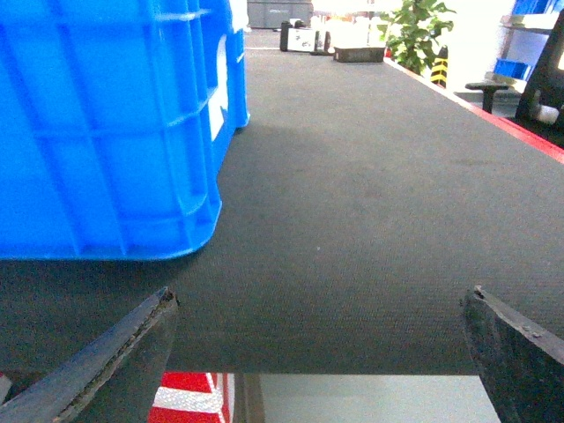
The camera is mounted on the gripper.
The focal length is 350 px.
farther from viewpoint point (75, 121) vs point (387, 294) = Point (387, 294)
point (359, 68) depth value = 984 millimeters
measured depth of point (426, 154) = 417 millimeters
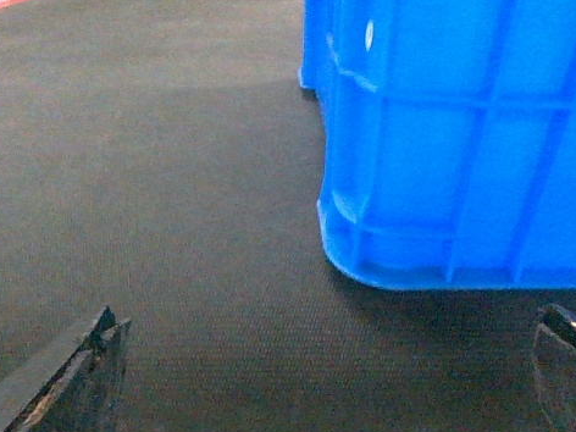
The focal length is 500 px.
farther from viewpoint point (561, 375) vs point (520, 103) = Point (520, 103)
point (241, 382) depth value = 197 millimeters
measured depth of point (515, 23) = 157 millimeters
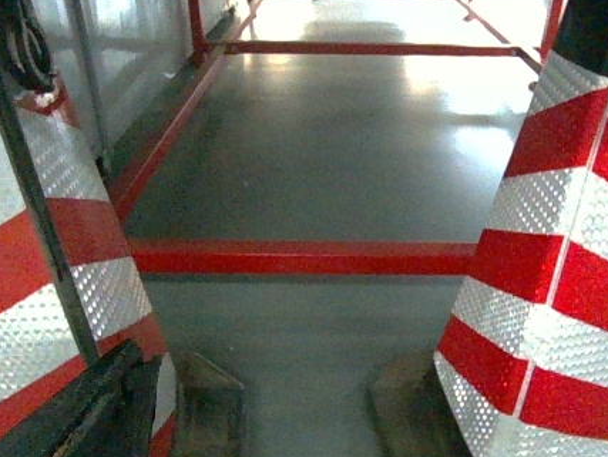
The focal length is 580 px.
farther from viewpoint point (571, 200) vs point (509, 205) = Point (509, 205)
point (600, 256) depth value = 485 millimeters
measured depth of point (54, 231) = 432 millimeters
